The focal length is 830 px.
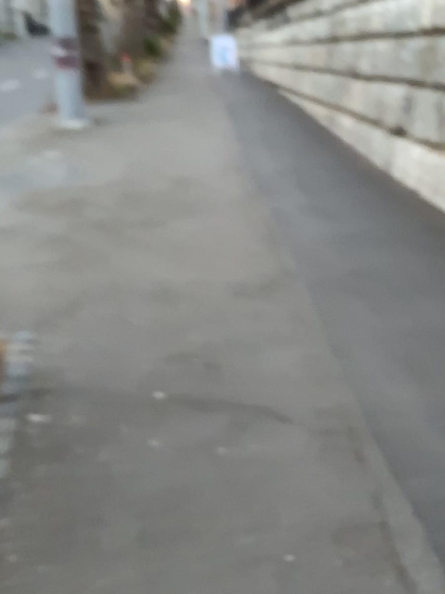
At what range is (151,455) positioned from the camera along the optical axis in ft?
9.78

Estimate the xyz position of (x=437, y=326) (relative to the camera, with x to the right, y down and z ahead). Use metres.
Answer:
(1.02, 0.14, 3.93)

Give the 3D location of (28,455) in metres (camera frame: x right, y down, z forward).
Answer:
(-0.69, 0.57, 3.06)

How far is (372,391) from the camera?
3331 mm

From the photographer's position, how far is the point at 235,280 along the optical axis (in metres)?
4.68

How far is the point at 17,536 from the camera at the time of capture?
2635 mm

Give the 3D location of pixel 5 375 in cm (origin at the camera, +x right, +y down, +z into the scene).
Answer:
(-94, 34, 369)

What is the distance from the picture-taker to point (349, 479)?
274cm

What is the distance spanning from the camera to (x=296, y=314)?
13.6 feet

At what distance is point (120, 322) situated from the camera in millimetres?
4202

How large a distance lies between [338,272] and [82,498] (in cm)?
238

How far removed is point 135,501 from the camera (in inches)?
107

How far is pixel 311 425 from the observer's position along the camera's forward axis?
122 inches
